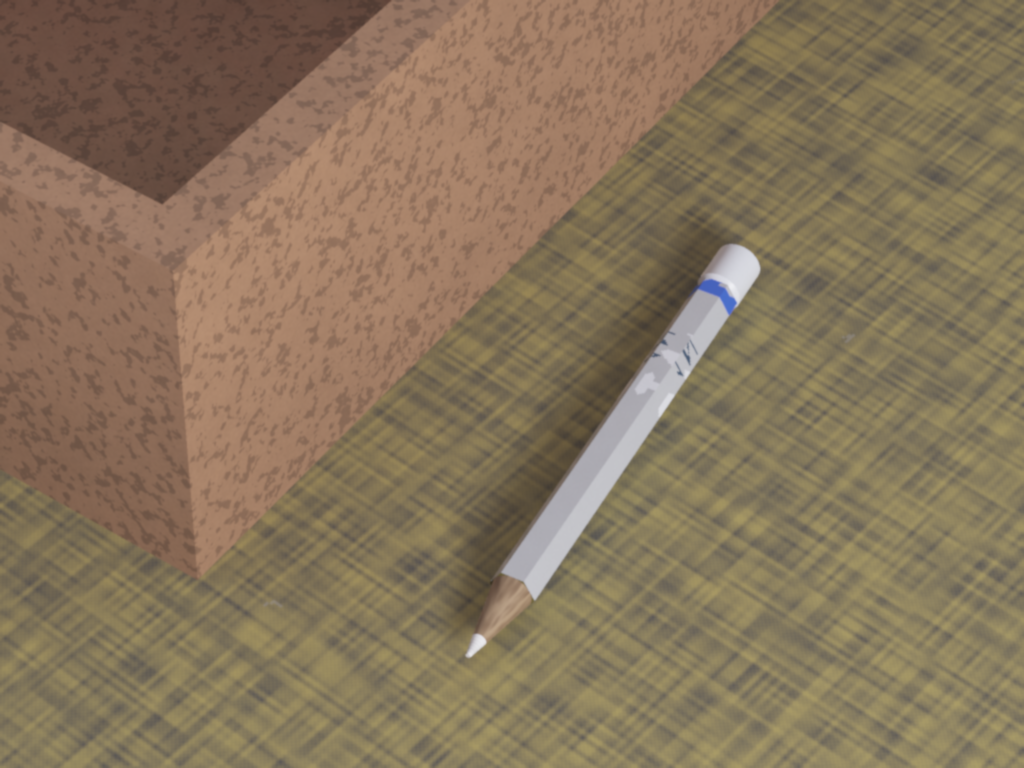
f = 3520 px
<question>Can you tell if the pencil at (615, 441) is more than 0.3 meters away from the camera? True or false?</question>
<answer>True</answer>
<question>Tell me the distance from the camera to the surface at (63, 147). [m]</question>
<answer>The range from the camera to the surface at (63, 147) is 0.682 meters.</answer>
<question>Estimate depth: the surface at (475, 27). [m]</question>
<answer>Along the camera's viewing axis, the surface at (475, 27) is 0.609 meters out.</answer>
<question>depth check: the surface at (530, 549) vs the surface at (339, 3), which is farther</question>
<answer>Of the pair the surface at (530, 549) and the surface at (339, 3), the one farther out is the surface at (339, 3).</answer>
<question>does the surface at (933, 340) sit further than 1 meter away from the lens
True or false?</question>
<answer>False</answer>
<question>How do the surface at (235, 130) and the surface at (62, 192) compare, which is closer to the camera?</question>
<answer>Weighing the surface at (235, 130) against the surface at (62, 192) for camera distance, the nearer is the surface at (62, 192).</answer>
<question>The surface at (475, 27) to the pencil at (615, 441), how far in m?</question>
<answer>The real-world distance between the surface at (475, 27) and the pencil at (615, 441) is approximately 0.077 meters.</answer>
